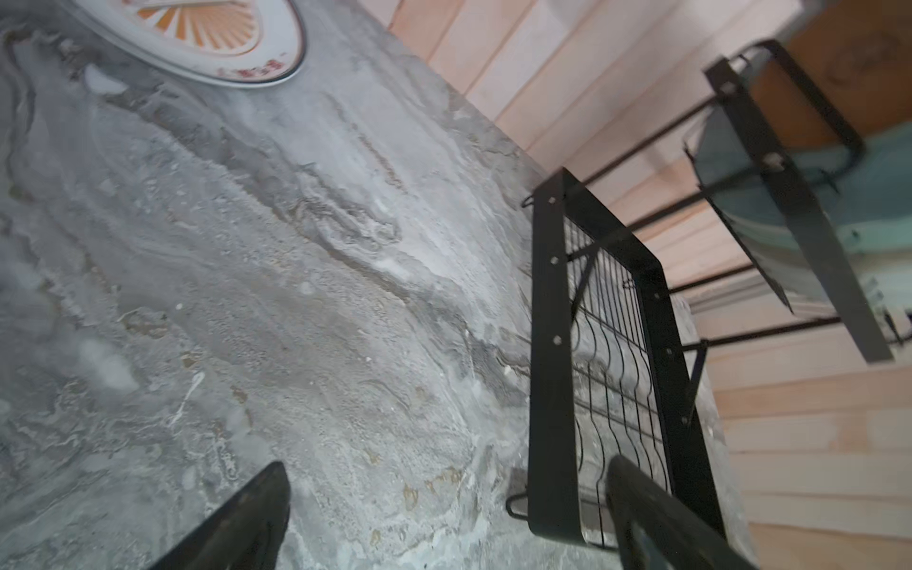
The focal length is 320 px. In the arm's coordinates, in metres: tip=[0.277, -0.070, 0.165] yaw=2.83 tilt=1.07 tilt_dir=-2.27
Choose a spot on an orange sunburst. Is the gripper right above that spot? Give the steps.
Orange sunburst: at (207, 39)
Going straight down, the gripper lands at: (305, 477)
Offset right in the image ≈ -0.137 m
Offset up in the image ≈ 0.298 m
Image right, in the arm's axes = (cos(yaw), sin(yaw)) = (cos(2.83), sin(2.83)) = (-0.952, 0.307)
Image up, in the arm's axes = (-sin(yaw), cos(yaw)) = (-0.307, -0.952)
Move = offset right · image right + offset up · image up = -0.137 · (-0.952, 0.307) + 0.298 · (-0.307, -0.952) = (0.039, -0.326) m
Goal = tip + move = (0.277, -0.070) + (0.039, -0.326) = (0.316, -0.396) m
Length of the move = √(0.039² + (-0.326)²) = 0.328 m
Lined up (within 0.02 m)? 0.328 ≥ 0.02, so no
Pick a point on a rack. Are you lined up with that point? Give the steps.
Rack: at (550, 346)
Going straight down, the gripper lands at: (305, 477)
Offset right in the image ≈ 0.200 m
Offset up in the image ≈ 0.106 m
Image right, in the arm's axes = (cos(yaw), sin(yaw)) = (cos(2.83), sin(2.83)) = (-0.952, 0.307)
Image up, in the arm's axes = (-sin(yaw), cos(yaw)) = (-0.307, -0.952)
Move = offset right · image right + offset up · image up = 0.200 · (-0.952, 0.307) + 0.106 · (-0.307, -0.952) = (-0.223, -0.040) m
Goal = tip + move = (0.277, -0.070) + (-0.223, -0.040) = (0.054, -0.110) m
Length of the move = √((-0.223)² + (-0.040)²) = 0.227 m
Lined up (within 0.02 m)? 0.227 ≥ 0.02, so no
